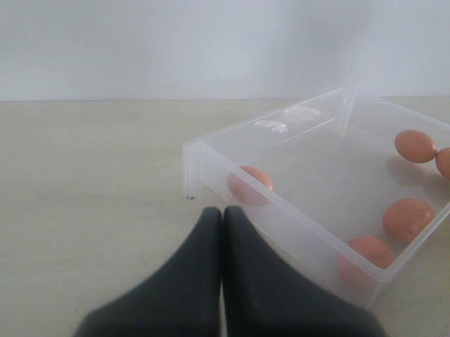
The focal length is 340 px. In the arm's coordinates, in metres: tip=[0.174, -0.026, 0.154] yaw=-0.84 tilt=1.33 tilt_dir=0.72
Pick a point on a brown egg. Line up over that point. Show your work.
Brown egg: pixel (408, 215)
Going straight down, the gripper lands: below the image
Gap right in the image ≈ 0.165 m
Gap up in the image ≈ 0.139 m
Image right, in the arm's axes = (cos(yaw), sin(yaw)) = (cos(-0.84), sin(-0.84)) = (0.667, -0.745)
Image up, in the arm's axes = (-sin(yaw), cos(yaw)) = (0.745, 0.667)
Move = gap right · image right + gap up · image up = 0.165 · (0.667, -0.745) + 0.139 · (0.745, 0.667) = (0.214, -0.030) m
New position = tip + move = (0.174, -0.026) + (0.214, -0.030) = (0.388, -0.056) m
Length of the move = √(0.214² + (-0.030)²) = 0.216 m
Lined up to begin with (within 0.02 m)? 0.216 ≥ 0.02, so no
